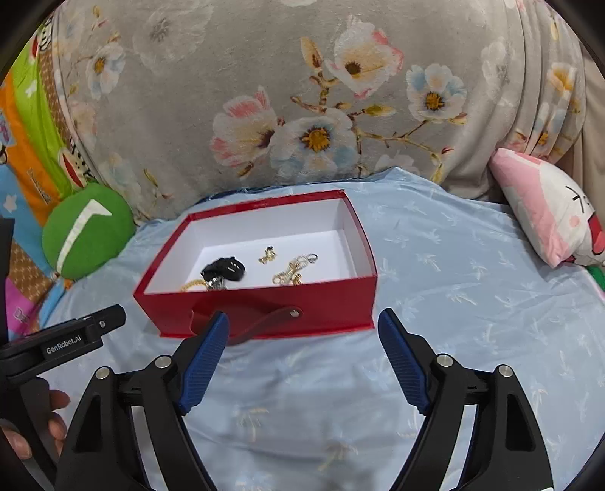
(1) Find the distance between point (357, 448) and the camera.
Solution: Estimated at 6.6 inches.
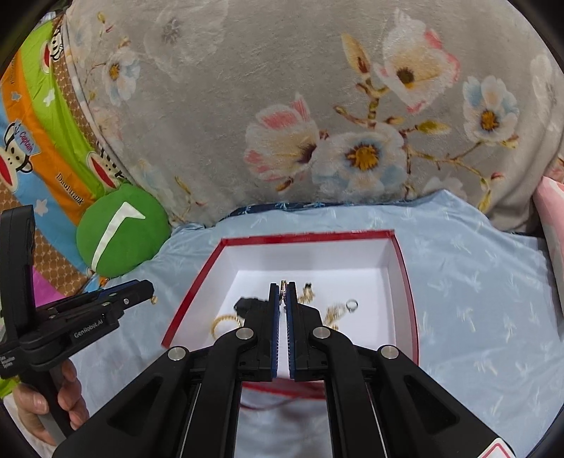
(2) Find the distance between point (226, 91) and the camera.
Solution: Estimated at 13.7 inches.
